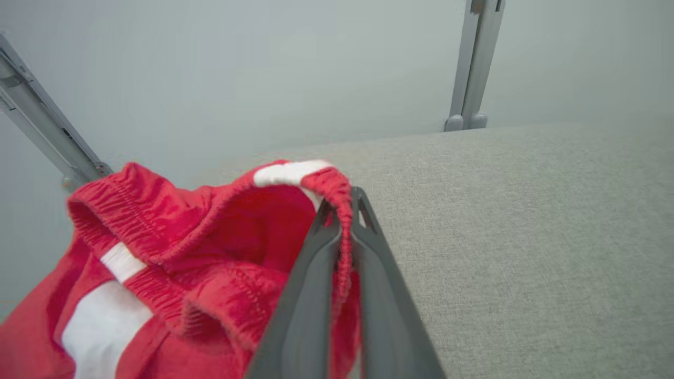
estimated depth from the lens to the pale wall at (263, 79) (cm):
58
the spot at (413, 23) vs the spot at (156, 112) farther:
spot at (156, 112)
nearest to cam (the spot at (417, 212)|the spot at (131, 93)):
spot at (417, 212)
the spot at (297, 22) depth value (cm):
51
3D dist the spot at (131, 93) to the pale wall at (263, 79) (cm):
32
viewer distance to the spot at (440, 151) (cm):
33
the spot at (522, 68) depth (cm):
57
